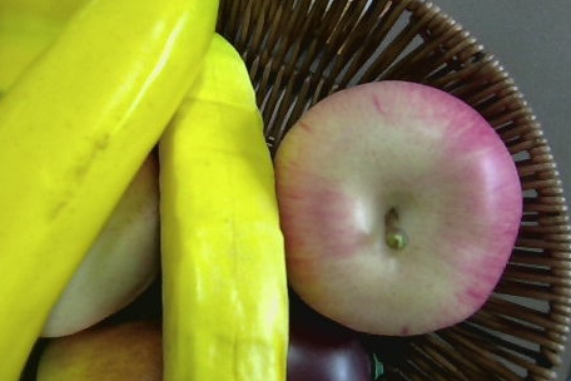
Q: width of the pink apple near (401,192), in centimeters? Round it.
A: Close to 7 centimeters.
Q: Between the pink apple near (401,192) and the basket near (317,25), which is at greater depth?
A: The basket.
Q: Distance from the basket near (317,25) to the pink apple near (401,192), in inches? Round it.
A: It comes to 3 inches.
